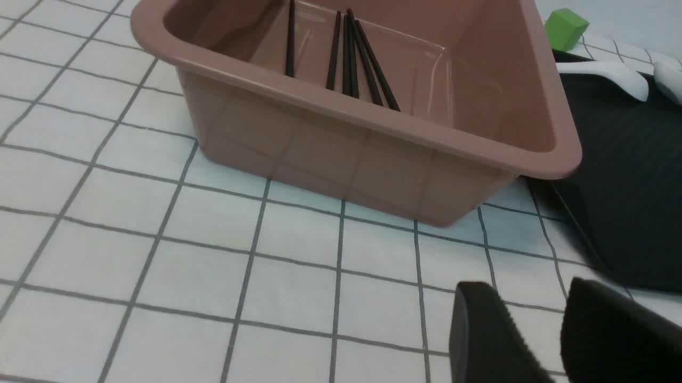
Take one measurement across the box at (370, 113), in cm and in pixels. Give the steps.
Actual span ≈ 19.7 cm
Opposite edges: (190, 113), (570, 113)
Apparent span = 570 - 190 = 380 px
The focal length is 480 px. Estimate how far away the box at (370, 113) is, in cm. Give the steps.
Distance = focal length * actual span / apparent span = 480 * 19.7 / 380 = 24.9 cm
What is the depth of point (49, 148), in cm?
26.3
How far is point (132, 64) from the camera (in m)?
0.335
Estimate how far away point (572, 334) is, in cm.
11.4
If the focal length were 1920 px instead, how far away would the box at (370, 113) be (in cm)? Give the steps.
Distance = focal length * actual span / apparent span = 1920 * 19.7 / 380 = 99.5 cm
